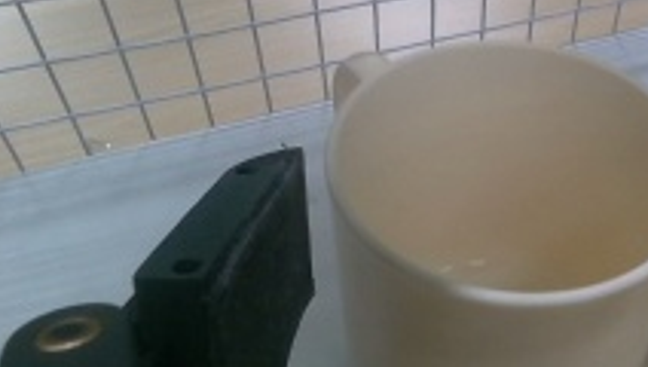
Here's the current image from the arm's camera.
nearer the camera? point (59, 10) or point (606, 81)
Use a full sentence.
Comparing how far point (59, 10) and point (606, 81) are from the camera, the nearer is point (606, 81).
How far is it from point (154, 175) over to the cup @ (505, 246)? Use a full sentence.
Between point (154, 175) and the cup @ (505, 246), the distance is 5.8in.
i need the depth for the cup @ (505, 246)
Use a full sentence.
The distance from the camera to the cup @ (505, 246) comes out to 7.7in.
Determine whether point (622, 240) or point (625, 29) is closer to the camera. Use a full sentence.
Looking at point (622, 240) and point (625, 29), the camera sits closer to point (622, 240).
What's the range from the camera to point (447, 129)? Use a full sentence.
Looking through the camera, point (447, 129) is about 6.9in away.
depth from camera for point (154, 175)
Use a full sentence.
Point (154, 175) sits 11.0in from the camera.
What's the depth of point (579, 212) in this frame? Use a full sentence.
The camera sees point (579, 212) at a depth of 7.0in.
